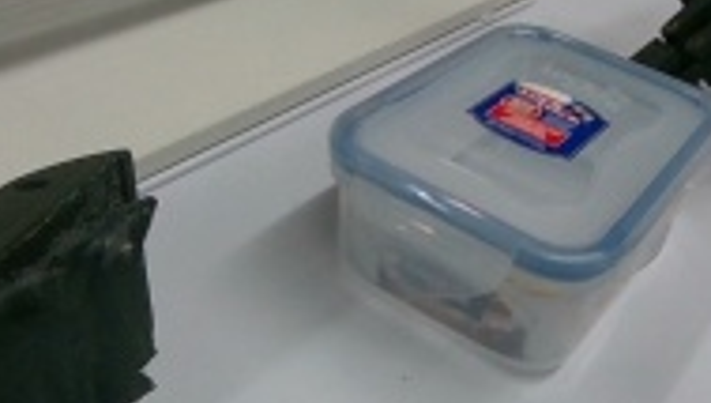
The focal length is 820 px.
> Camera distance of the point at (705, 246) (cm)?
28.7 centimetres
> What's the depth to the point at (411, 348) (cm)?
24.1 centimetres
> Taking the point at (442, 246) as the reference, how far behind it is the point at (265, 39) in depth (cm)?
13.4 centimetres
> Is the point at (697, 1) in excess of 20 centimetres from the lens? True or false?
true
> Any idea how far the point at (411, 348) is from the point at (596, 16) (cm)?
27.5 centimetres
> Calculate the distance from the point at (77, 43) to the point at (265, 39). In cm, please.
7.4 centimetres
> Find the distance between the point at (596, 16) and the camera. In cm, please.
44.2 centimetres
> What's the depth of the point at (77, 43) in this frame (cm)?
33.9 centimetres
